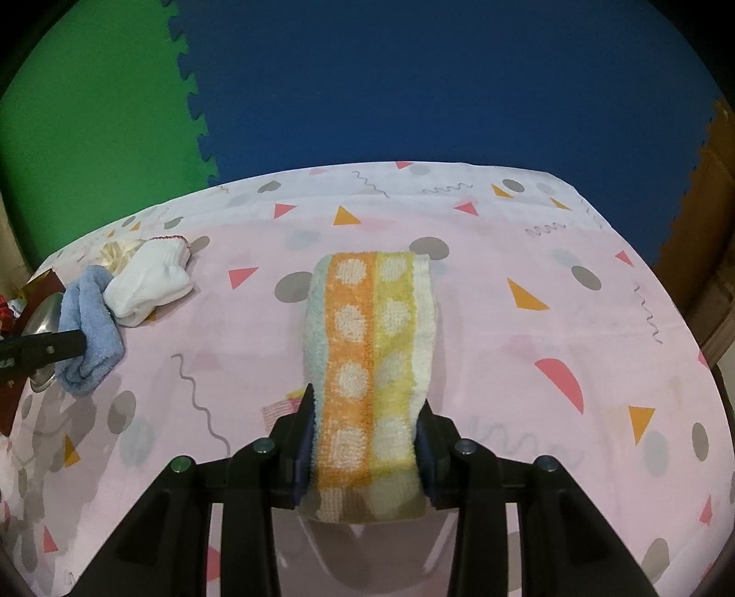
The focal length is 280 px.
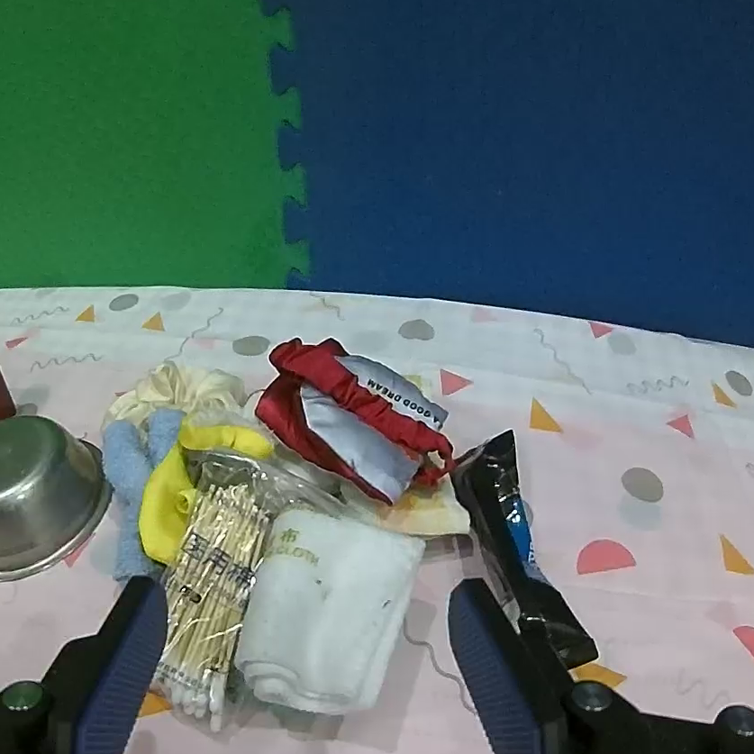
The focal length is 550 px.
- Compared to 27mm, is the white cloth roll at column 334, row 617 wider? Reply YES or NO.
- YES.
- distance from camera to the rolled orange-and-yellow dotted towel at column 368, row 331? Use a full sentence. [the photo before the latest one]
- Along the camera's viewing axis, the rolled orange-and-yellow dotted towel at column 368, row 331 is 112mm out.
